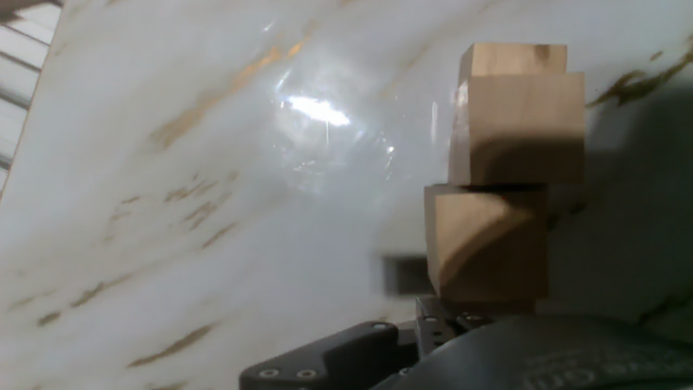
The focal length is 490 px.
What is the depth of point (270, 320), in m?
0.337
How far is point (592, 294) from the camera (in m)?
0.319
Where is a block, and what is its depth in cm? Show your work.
Pixel: (487, 260)
Endpoints: (486, 192), (486, 301)
Span in pixels = 301 - 192 = 109 px
Physical span ≈ 5.0 cm
Depth = focal length · physical span / span in pixels = 490 · 5.0 / 109 = 22.5 cm
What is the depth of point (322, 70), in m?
0.314
